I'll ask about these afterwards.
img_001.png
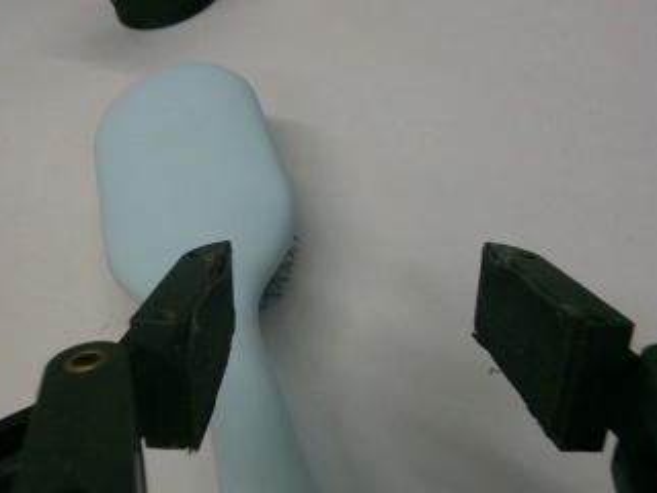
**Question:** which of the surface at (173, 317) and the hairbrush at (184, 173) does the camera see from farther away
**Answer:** That would be the hairbrush at (184, 173).

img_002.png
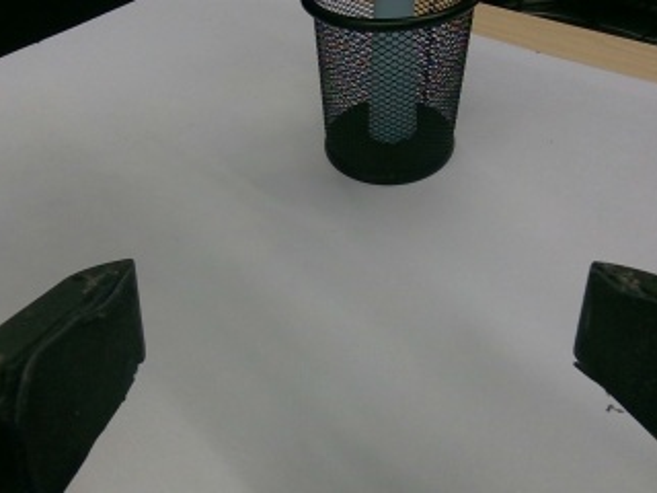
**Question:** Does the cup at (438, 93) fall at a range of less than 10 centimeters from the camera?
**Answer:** nope

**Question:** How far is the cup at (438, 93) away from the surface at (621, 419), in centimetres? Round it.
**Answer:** Approximately 17 centimeters.

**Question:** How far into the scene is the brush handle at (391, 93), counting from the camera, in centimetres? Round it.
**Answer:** Looks like 22 centimeters.

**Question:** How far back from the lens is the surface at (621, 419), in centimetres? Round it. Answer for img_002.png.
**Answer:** 18 centimeters or so.

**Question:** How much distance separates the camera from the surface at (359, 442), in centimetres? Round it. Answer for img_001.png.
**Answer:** The depth is 14 centimeters.

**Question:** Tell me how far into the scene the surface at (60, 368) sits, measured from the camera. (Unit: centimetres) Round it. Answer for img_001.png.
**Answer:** The depth is 6 centimeters.

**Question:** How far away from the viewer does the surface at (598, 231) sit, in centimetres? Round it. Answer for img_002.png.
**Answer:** Depth: 23 centimeters.

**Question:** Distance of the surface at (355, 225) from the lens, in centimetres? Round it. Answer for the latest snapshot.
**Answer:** Around 25 centimeters.

